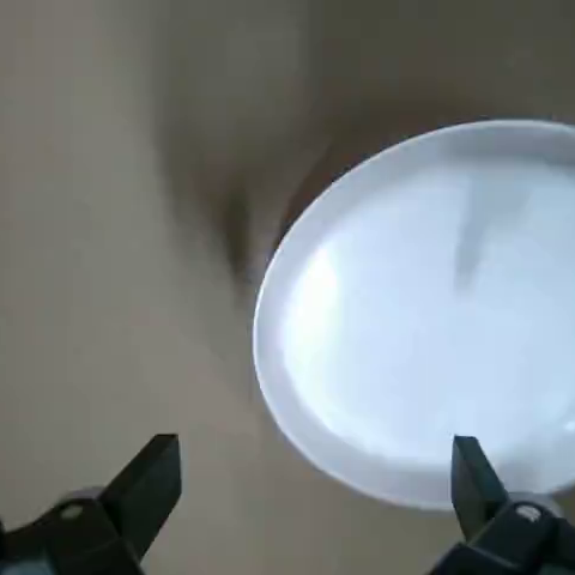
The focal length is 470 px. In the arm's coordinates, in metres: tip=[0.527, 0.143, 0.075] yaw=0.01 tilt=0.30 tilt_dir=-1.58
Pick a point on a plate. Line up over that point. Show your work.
Plate: pixel (502, 282)
Going straight down, the gripper lands at: (329, 333)
Error right in the picture ≈ 0.080 m
Error up in the picture ≈ 0.026 m
Picture right, in the arm's axes = (cos(yaw), sin(yaw)) = (cos(0.01), sin(0.01)) = (1.000, 0.010)
Picture up, in the arm's axes = (-sin(yaw), cos(yaw)) = (-0.010, 1.000)
Move = error right * picture right + error up * picture up = 0.080 * (1.000, 0.010) + 0.026 * (-0.010, 1.000) = (0.080, 0.027) m
Goal = tip + move = (0.527, 0.143) + (0.080, 0.027) = (0.607, 0.170) m
Distance to move = sqrt(0.080^2 + 0.027^2) = 0.084 m
Lined up before the move (within 0.02 m)? 0.084 >= 0.02, so no
